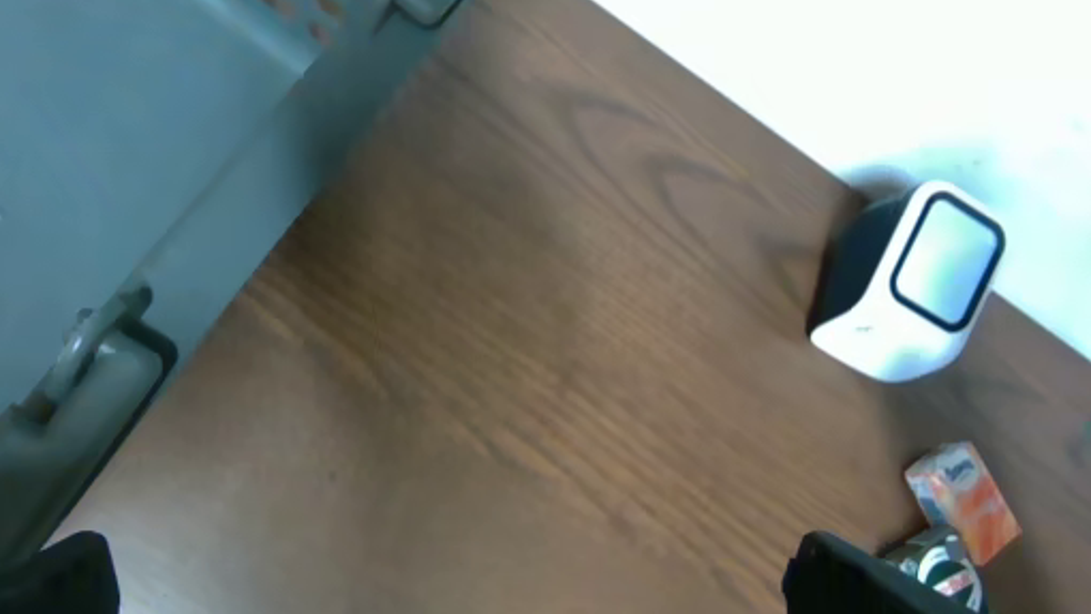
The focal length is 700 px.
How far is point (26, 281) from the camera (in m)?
0.364
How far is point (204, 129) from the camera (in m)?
0.411
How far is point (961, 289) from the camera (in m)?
0.472
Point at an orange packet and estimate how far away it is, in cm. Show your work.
Location: (950, 480)
Endpoints: (932, 453), (993, 554)
Apparent size = √((993 − 932)² + (554 − 453)²) = 118 px
True size ≈ 8.0 cm
Depth = focal length × true size ÷ apparent size = 700 × 8.0 ÷ 118 = 47.5 cm
